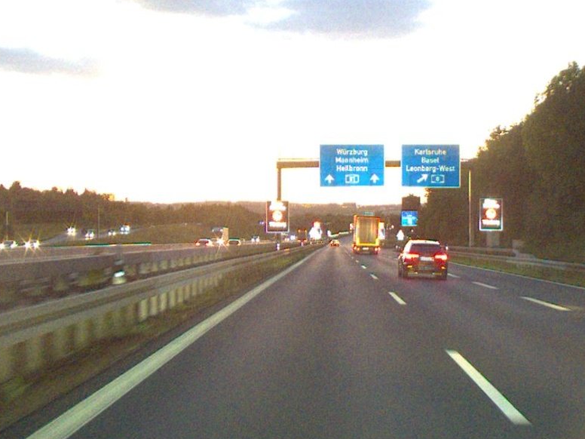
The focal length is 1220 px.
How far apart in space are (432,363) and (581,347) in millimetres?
3551

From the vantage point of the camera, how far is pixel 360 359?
1492cm

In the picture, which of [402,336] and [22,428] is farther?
[402,336]

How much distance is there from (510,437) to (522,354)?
21.8 ft

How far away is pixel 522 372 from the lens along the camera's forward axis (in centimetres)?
1377

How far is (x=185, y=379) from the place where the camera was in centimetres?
1277

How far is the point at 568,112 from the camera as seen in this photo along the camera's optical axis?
72589mm

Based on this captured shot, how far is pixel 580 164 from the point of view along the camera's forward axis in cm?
6895

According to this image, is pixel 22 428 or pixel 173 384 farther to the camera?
pixel 173 384

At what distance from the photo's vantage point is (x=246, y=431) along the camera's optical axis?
9398mm

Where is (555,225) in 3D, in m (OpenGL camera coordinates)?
(17.24, -0.42, -78.78)

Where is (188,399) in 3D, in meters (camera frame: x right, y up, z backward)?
(-0.94, -1.57, -11.16)

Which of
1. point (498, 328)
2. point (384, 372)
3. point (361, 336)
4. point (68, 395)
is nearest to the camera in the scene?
point (68, 395)

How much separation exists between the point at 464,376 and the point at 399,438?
13.8ft

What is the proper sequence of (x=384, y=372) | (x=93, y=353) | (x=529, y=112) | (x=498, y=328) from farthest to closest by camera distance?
(x=529, y=112), (x=498, y=328), (x=93, y=353), (x=384, y=372)

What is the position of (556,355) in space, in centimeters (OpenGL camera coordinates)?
(346, -170, -1578)

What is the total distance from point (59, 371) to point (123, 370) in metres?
0.83

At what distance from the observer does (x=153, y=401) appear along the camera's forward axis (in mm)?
11107

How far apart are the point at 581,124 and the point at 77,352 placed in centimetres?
5976

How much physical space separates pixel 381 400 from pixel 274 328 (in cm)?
853

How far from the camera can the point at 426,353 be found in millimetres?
15728

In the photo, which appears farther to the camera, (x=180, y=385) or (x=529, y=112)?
(x=529, y=112)

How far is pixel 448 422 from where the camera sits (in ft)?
32.8
